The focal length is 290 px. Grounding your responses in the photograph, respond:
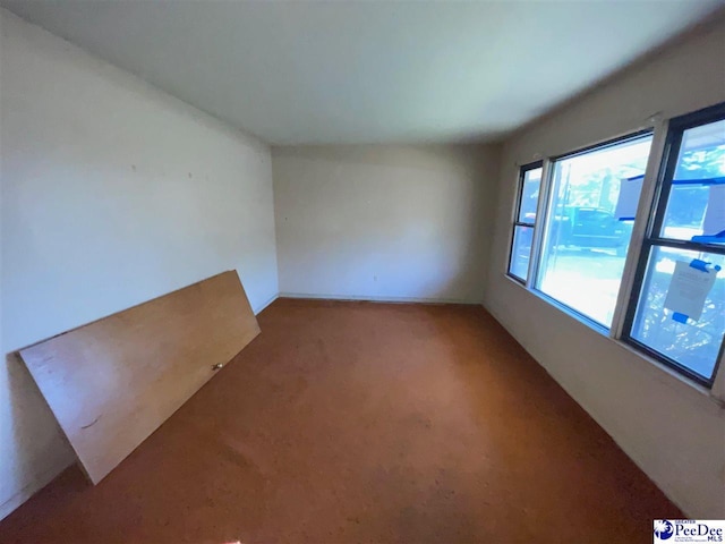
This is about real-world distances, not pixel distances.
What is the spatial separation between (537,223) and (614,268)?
1043 millimetres

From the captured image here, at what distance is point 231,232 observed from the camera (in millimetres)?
3520

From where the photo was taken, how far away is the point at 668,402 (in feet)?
5.25

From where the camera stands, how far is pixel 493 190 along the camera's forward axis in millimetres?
4398

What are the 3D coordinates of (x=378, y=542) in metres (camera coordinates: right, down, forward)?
(0.08, 1.27, 1.38)

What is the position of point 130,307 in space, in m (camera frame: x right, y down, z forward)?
(-1.70, 0.26, 2.14)

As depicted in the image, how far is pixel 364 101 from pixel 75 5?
1777 mm

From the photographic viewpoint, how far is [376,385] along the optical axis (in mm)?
2600

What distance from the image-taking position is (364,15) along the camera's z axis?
4.38 ft

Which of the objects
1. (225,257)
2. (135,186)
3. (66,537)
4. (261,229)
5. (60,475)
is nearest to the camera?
(66,537)

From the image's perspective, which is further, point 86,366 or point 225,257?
point 225,257

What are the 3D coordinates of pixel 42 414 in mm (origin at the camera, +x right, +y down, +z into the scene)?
(-1754, 779, 1602)

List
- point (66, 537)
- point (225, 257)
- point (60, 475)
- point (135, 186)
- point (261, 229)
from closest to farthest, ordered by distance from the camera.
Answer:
point (66, 537), point (60, 475), point (135, 186), point (225, 257), point (261, 229)

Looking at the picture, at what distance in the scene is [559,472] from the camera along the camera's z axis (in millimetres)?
1736

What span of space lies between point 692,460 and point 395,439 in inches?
60.4

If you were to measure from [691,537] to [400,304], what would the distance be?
11.9 ft

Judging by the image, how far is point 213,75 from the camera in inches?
79.8

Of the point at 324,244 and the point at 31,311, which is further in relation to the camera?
the point at 324,244

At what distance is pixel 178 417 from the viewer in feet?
7.15

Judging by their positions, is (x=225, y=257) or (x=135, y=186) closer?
(x=135, y=186)

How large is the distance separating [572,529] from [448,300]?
3.54 m

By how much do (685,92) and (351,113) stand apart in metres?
2.31

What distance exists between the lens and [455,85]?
83.6 inches
